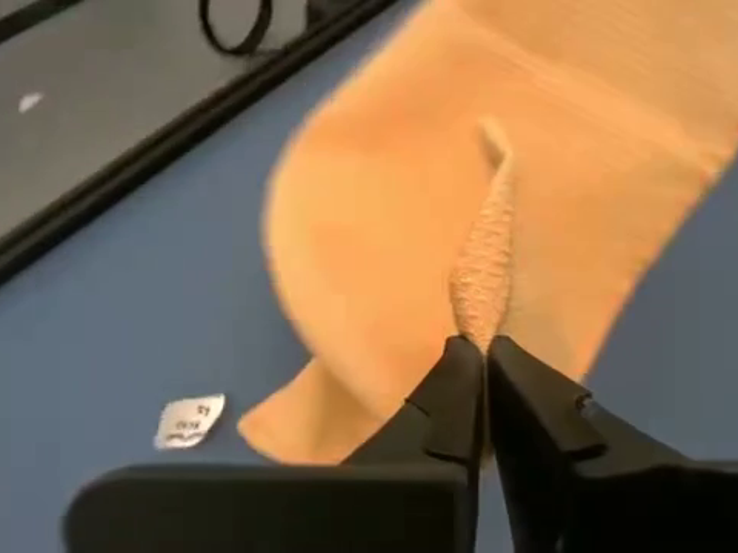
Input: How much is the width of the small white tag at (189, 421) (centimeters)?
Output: 4.2 centimeters
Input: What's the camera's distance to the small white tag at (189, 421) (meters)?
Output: 0.355 meters
